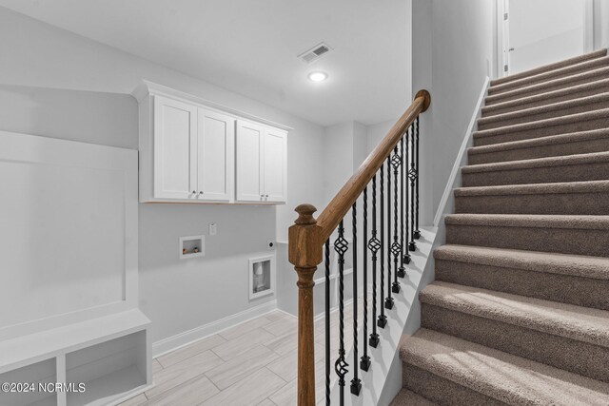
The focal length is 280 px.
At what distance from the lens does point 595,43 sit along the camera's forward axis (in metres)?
2.96

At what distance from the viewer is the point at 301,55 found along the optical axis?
2658mm

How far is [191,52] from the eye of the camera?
8.45 feet

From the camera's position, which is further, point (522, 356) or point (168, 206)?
point (168, 206)

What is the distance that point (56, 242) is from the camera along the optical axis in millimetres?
2145

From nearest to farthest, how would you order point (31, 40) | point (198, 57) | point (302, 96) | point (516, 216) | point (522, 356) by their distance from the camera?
point (522, 356)
point (516, 216)
point (31, 40)
point (198, 57)
point (302, 96)

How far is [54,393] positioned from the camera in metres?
2.09

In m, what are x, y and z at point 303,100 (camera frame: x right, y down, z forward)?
(-0.02, -1.38, 3.72)

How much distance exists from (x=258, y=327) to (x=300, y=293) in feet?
8.80

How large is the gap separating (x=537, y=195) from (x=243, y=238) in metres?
2.87

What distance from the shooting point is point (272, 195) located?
348 centimetres

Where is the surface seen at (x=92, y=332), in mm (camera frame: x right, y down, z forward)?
(-1587, 970, 2072)

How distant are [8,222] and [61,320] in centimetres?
82

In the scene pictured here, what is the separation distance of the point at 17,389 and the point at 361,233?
4034mm

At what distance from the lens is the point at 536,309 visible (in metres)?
1.15

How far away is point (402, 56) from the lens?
2699 mm

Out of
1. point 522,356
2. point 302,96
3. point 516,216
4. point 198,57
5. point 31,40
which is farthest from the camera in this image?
point 302,96

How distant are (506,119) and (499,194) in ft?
3.43

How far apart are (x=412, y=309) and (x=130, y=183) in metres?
2.49

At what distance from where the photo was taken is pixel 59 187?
7.09 ft

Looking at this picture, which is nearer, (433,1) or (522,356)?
(522,356)

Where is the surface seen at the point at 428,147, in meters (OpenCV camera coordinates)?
(0.81, -0.36, 1.79)

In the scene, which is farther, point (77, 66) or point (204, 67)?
point (204, 67)
